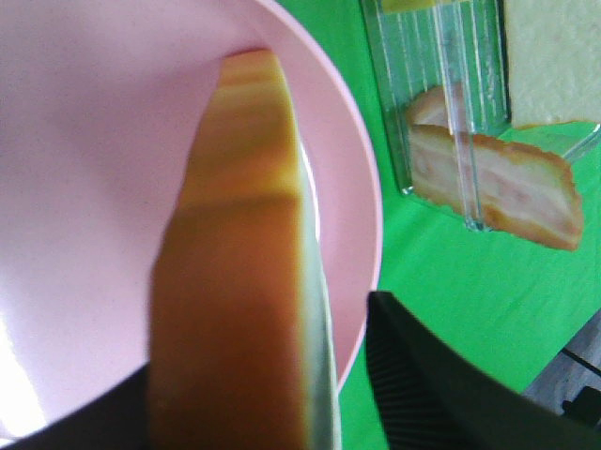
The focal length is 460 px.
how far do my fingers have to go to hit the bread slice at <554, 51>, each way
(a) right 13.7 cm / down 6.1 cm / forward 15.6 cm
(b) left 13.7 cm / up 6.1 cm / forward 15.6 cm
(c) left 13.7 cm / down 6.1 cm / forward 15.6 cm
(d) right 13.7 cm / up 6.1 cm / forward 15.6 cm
d
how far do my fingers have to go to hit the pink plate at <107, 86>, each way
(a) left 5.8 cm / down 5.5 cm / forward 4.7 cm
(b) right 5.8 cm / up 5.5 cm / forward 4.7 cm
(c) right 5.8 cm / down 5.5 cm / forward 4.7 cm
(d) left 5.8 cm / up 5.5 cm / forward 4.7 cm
d
